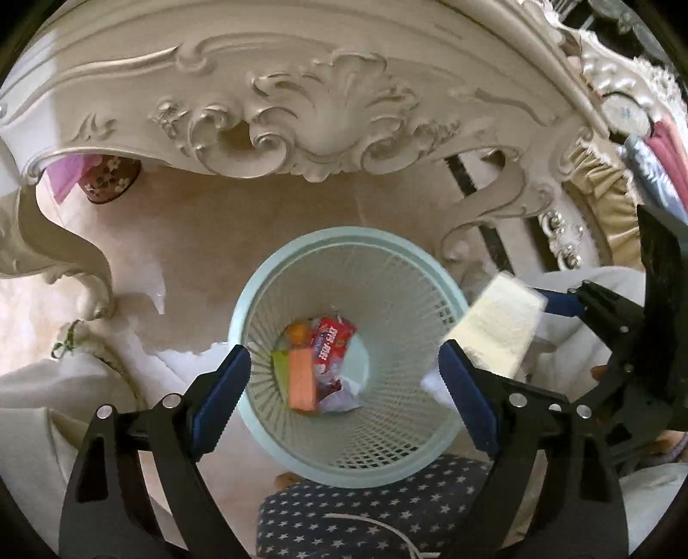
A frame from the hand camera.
- Given the spot at (253, 332) and the spot at (328, 324), return the one farther from the camera.
- The spot at (328, 324), I'd say.
- Given the spot at (268, 484) and the spot at (229, 85), return the one farther from the camera.
- The spot at (268, 484), I'd say.
- Given the spot at (162, 118) and the spot at (400, 121), return the one farther from the camera.
- The spot at (400, 121), I'd say.
- The spot at (166, 182) is less than 90 centimetres from camera, true? Answer yes or no.
- Yes
- how far away is the spot at (229, 85) from the spot at (253, 332)
Give it in centimeters.
- I get 20.0 centimetres.
- Distance, the spot at (162, 118) to the spot at (400, 121)? Give it in centimeters.
- My estimate is 18.0 centimetres.
